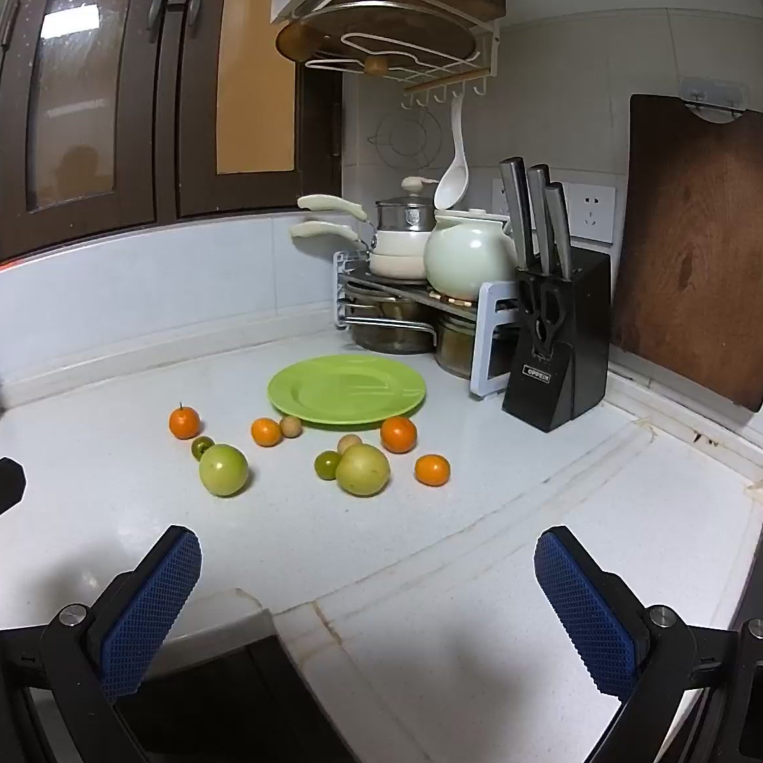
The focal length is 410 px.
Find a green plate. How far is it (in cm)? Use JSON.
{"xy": [331, 389], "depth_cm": 58.7}
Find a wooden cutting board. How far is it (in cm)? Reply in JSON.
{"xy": [682, 232], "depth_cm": 37.4}
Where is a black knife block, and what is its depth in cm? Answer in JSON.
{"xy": [558, 383], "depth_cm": 46.1}
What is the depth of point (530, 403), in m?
0.502
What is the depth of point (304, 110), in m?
0.682
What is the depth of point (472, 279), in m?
0.521
